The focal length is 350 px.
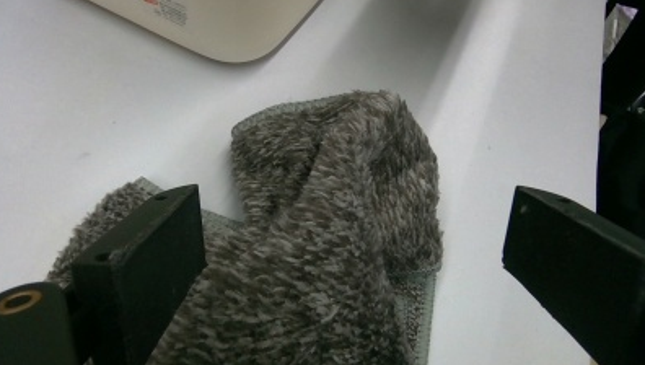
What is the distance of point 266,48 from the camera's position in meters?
0.199

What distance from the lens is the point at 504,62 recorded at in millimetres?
243

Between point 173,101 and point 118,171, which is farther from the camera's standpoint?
point 173,101

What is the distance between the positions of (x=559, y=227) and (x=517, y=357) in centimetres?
12.3

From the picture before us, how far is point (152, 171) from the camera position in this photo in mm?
172

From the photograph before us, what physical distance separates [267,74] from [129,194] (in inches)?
4.15

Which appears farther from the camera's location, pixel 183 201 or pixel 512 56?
pixel 512 56

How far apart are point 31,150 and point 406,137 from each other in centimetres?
17.7

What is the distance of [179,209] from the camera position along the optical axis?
0.273ft

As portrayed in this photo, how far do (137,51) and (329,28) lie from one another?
0.392 feet

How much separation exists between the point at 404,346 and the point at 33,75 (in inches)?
8.83

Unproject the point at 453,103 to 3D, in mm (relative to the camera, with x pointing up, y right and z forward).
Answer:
(49, 82, 219)

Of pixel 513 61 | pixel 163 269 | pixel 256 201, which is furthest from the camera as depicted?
pixel 513 61

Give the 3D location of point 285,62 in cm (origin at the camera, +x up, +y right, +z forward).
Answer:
(7.3, -2.3, 21.6)

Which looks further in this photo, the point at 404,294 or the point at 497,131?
the point at 497,131

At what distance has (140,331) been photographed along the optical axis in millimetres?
66

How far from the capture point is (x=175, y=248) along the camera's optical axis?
80 millimetres

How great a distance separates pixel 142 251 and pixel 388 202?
0.341 ft

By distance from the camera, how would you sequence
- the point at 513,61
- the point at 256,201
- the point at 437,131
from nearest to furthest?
the point at 256,201, the point at 437,131, the point at 513,61

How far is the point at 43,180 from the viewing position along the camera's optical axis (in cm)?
16.3

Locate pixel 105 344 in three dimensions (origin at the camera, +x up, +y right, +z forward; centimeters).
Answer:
(-2.8, -3.8, 6.2)

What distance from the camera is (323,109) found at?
163 millimetres

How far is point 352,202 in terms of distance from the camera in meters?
0.101
